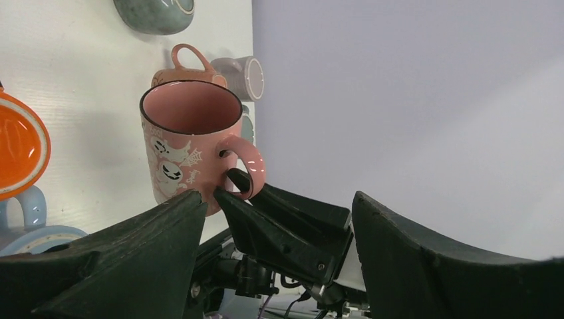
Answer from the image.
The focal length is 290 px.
With y pointing up, when moving the mouse from the pink mug at x=191, y=109 to the blue mug at x=32, y=238, is the vertical offset negative or positive?
Negative
From the camera's view, if the gripper moved a little leftward, would the space between it and the blue mug at x=32, y=238 get smaller or larger?
Smaller
If the arm on the image's left takes whichever of the two is further left, which does it take, the pink mug at x=191, y=109 or the blue mug at x=32, y=238?
The blue mug
To slide the pink mug at x=191, y=109 to the nearest side edge of the photo, which way should it move, right or left?
Left
